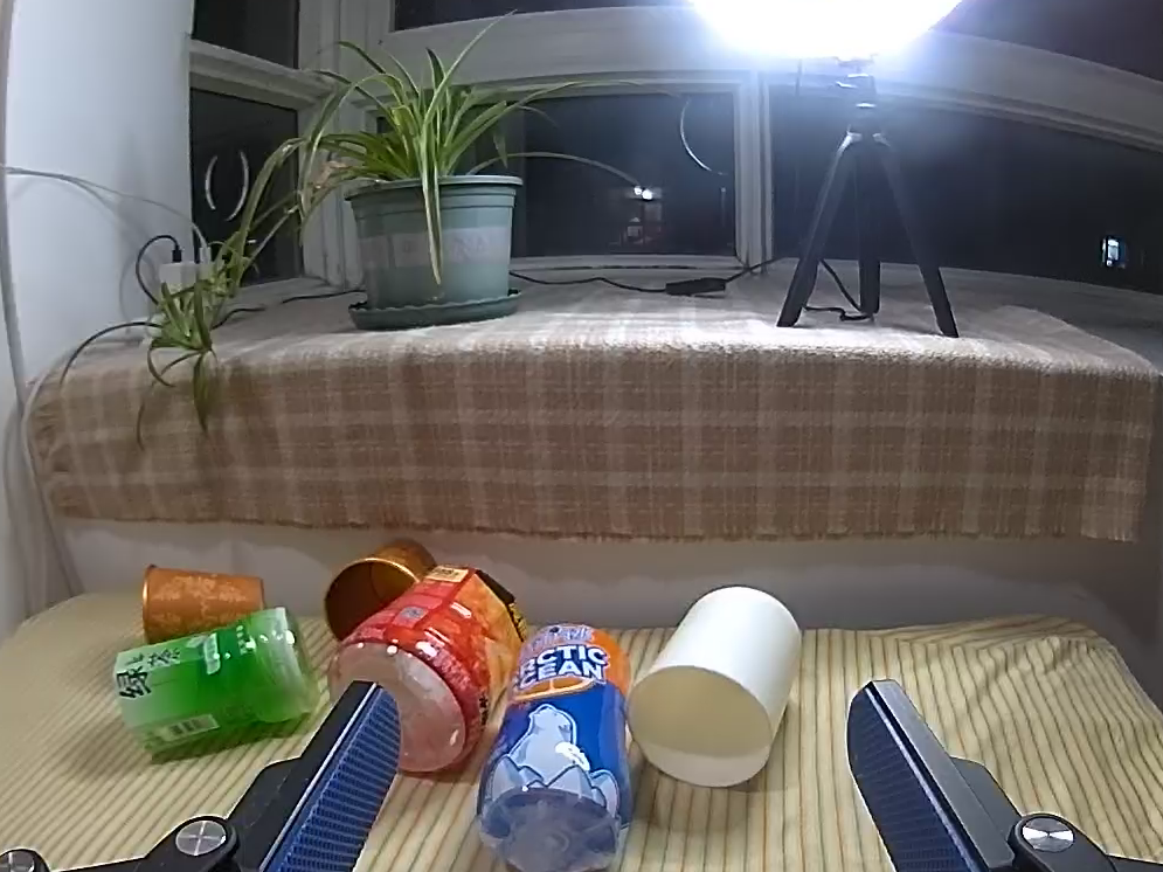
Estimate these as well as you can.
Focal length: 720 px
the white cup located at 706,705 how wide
6.6cm wide.
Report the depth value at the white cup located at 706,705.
I'd estimate 32.3cm.
